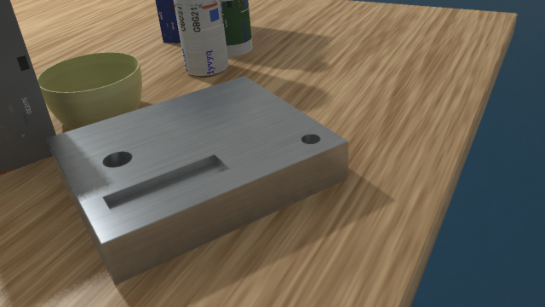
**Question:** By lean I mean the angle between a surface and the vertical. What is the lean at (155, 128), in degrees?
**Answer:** 90°

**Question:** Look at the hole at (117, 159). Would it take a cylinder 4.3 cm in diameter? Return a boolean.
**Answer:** False

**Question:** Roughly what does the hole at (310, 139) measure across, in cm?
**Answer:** 1.5 cm

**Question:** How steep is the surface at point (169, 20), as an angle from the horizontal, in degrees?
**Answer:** 90°

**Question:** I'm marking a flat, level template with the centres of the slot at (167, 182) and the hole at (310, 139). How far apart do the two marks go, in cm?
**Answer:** 11.6 cm

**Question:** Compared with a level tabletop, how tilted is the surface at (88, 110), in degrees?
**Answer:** 80°

